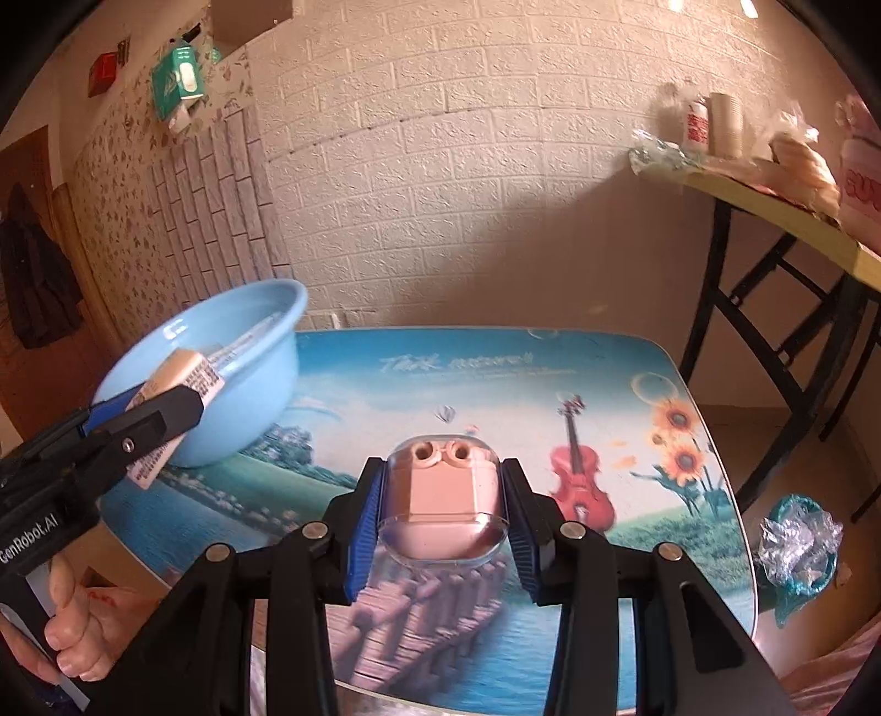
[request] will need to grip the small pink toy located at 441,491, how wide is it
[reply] 3.8 centimeters.
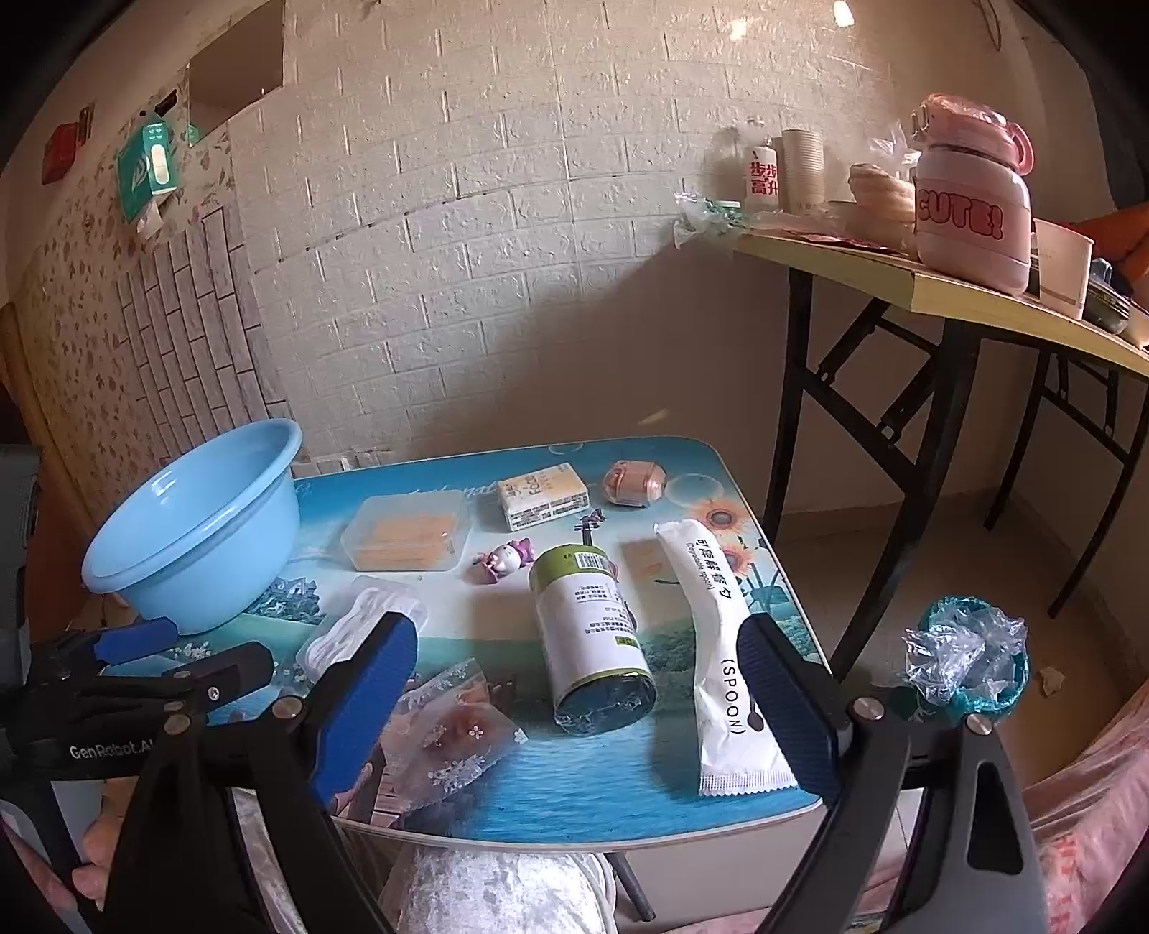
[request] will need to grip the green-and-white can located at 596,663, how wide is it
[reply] 4.3 centimeters.
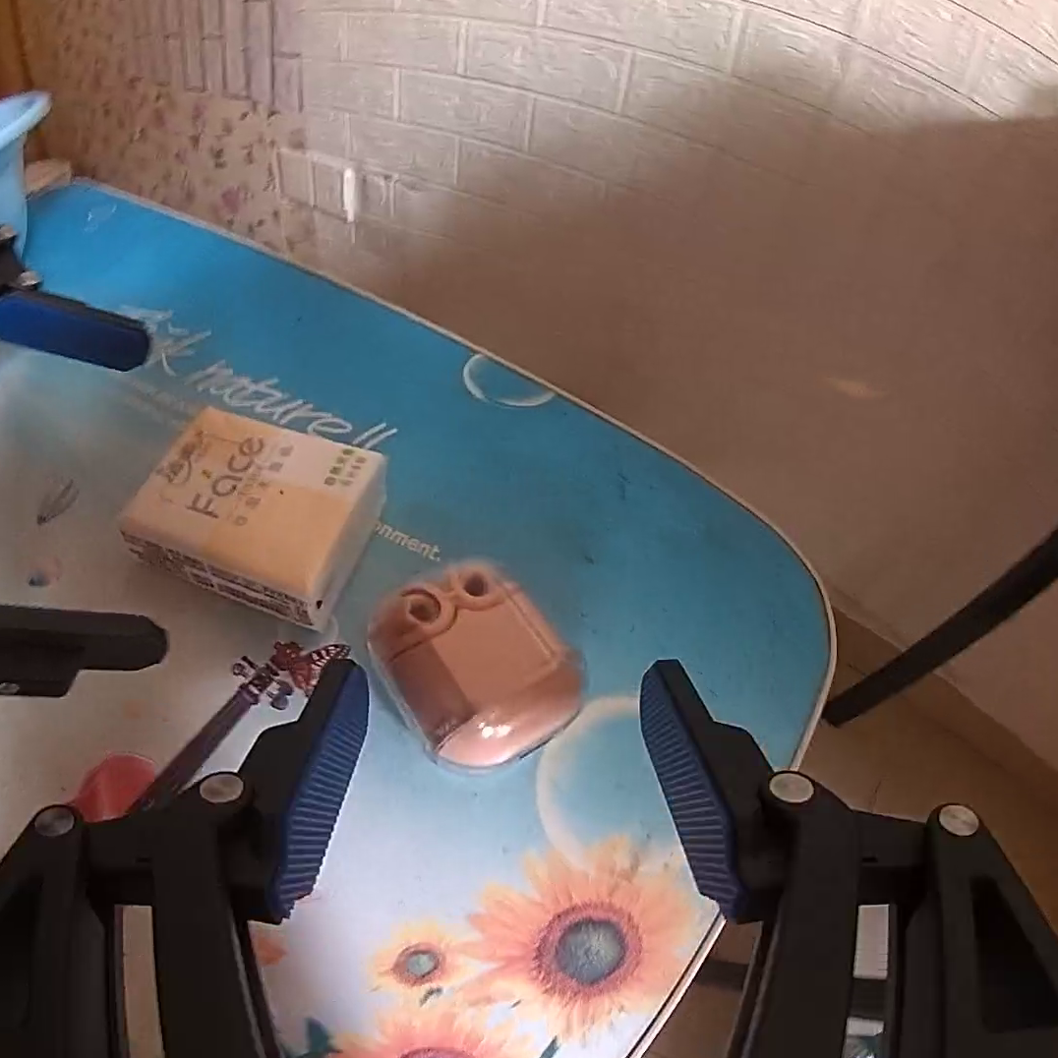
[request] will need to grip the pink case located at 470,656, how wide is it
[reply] 3.6 centimeters.
